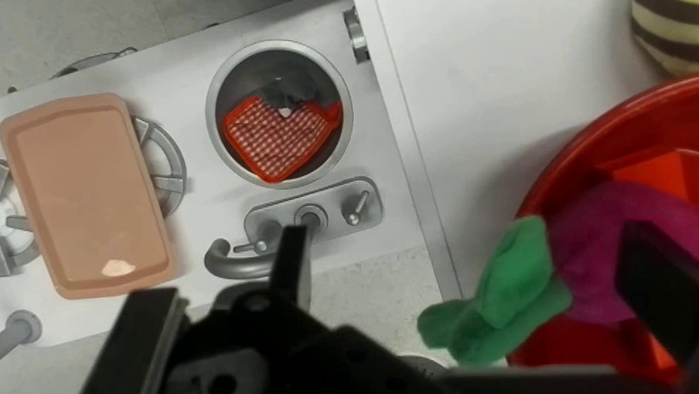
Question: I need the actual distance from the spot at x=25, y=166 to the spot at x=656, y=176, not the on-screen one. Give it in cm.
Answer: Around 63.5cm

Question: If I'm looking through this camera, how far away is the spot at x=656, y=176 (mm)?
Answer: Around 217mm

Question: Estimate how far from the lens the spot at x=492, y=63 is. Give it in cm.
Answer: Around 23.0cm

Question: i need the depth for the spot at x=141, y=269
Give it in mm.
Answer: Around 655mm

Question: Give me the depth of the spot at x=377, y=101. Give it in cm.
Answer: Around 61.1cm

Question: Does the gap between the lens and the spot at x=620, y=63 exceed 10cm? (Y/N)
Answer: Y

